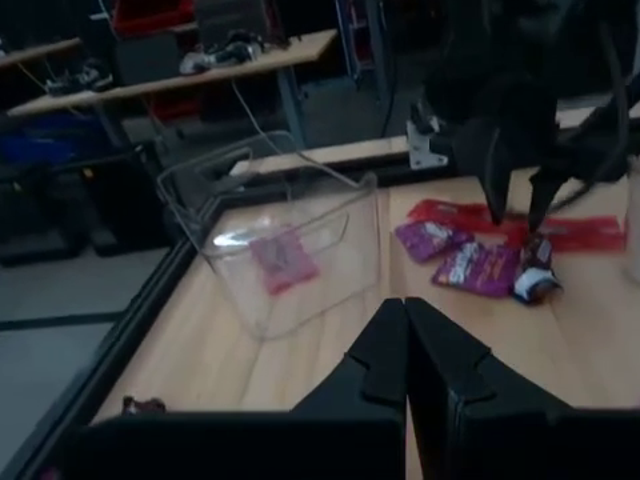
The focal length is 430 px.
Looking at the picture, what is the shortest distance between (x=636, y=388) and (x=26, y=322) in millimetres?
2405

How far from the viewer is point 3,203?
2.420m

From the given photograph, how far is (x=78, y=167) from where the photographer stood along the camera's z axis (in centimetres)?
221.3

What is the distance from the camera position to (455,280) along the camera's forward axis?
1.297 ft

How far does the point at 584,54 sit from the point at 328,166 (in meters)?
0.422

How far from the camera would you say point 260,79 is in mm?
2572

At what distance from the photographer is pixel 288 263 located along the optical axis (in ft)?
1.249

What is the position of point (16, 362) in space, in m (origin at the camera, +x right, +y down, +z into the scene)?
(-1.225, 0.496, 1.845)

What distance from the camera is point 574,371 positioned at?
29.4cm

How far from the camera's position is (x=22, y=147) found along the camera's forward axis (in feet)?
9.112

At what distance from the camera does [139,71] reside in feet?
7.691

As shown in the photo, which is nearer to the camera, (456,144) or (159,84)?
(456,144)

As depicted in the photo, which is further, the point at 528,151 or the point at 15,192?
the point at 15,192

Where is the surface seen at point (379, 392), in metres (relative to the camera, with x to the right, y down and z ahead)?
(0.009, 0.022, 0.061)

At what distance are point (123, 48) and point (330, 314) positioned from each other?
2465 mm

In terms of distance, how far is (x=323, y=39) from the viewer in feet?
7.812

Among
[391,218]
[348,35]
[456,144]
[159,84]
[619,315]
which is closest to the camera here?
[619,315]

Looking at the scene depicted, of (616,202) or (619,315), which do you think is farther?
(616,202)

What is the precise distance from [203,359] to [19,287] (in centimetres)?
247.5

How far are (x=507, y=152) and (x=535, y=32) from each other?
8.7 cm

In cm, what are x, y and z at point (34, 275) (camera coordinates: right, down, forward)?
(-155.0, 19.3, 247.4)

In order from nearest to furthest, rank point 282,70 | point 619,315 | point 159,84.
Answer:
point 619,315 → point 159,84 → point 282,70

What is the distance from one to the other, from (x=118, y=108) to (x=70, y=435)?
3095 mm
